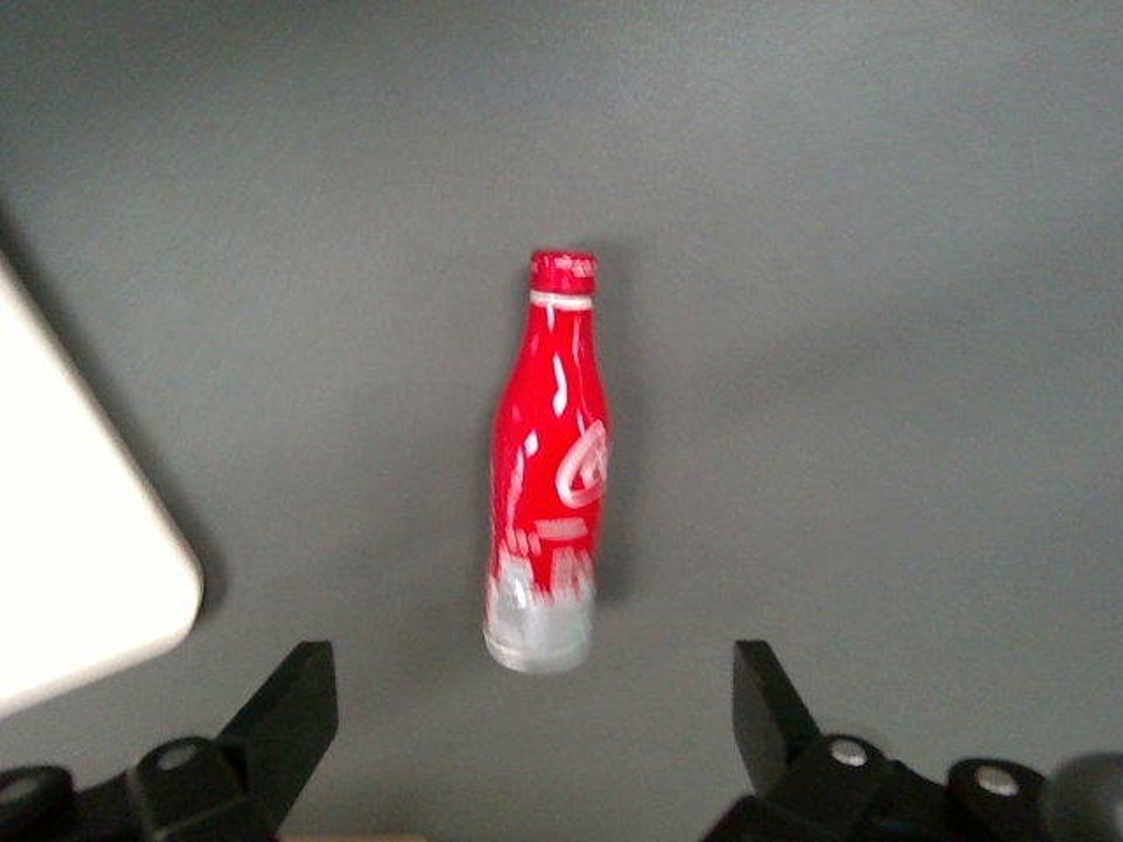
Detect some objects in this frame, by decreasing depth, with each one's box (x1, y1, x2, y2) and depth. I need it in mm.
white rectangular object: [0, 256, 204, 717], 331 mm
red bottle: [484, 251, 609, 672], 278 mm

